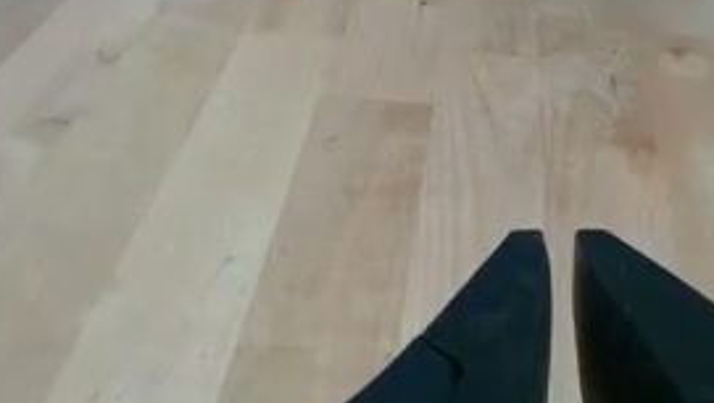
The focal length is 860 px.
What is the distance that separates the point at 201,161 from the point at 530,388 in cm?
27.6

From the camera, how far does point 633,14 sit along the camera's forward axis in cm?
41.7

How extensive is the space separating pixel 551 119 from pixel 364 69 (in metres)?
0.09

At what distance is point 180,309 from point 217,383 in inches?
1.26

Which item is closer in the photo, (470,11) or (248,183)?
(248,183)

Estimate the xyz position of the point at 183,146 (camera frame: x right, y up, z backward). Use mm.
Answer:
(-65, 22, -340)

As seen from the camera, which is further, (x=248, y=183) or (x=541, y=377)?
(x=248, y=183)

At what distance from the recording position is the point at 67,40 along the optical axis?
0.40 metres

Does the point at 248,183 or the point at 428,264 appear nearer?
the point at 428,264

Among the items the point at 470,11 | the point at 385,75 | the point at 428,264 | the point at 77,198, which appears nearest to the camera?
the point at 428,264

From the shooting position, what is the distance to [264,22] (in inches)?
16.33

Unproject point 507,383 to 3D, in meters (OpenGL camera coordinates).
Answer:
(0.012, -0.014, -0.067)

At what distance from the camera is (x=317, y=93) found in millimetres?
366

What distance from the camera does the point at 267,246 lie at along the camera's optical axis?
0.975ft

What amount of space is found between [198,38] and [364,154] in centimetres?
11.8

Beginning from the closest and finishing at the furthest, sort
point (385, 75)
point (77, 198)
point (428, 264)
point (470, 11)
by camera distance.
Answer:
point (428, 264) → point (77, 198) → point (385, 75) → point (470, 11)

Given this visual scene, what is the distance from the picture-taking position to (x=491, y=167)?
1.067 feet

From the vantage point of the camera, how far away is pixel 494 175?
0.32m

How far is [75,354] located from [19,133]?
0.396 ft

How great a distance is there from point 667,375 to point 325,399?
18.8 centimetres

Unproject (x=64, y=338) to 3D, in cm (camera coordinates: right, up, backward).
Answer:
(-8.4, -3.9, -26.9)

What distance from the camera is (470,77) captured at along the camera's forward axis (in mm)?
375

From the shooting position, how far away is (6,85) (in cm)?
37.4
